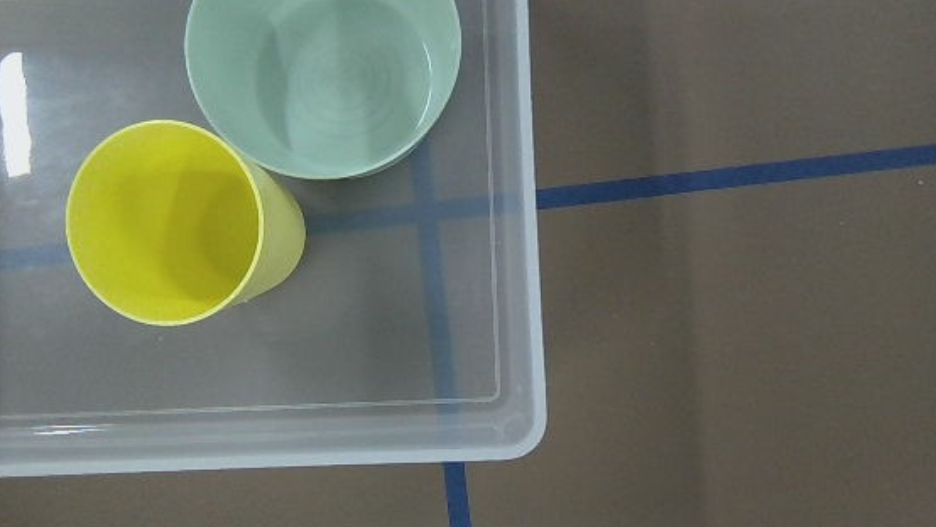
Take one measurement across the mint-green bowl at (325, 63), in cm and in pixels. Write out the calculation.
Physical size ≈ 12.1 cm
Edges: (185, 45), (460, 45)
Apparent size = 460 − 185 = 275 px
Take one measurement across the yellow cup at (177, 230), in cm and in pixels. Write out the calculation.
Physical size ≈ 8.6 cm
Edges: (117, 314), (236, 151)
Apparent size = √((236 − 117)² + (314 − 151)²) = 202 px
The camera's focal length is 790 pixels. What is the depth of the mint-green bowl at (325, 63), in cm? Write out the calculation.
Depth = focal length × physical size ÷ apparent size = 790 × 12.1 ÷ 275 = 34.8 cm
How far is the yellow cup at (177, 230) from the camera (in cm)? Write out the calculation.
Depth = focal length × physical size ÷ apparent size = 790 × 8.6 ÷ 202 = 33.6 cm
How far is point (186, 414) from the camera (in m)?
0.375
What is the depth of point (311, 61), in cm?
38.3
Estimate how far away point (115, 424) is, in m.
0.374
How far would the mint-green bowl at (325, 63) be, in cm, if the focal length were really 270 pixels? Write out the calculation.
Depth = focal length × physical size ÷ apparent size = 270 × 12.1 ÷ 275 = 11.9 cm
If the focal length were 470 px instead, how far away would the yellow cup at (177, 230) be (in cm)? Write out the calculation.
Depth = focal length × physical size ÷ apparent size = 470 × 8.6 ÷ 202 = 20.0 cm
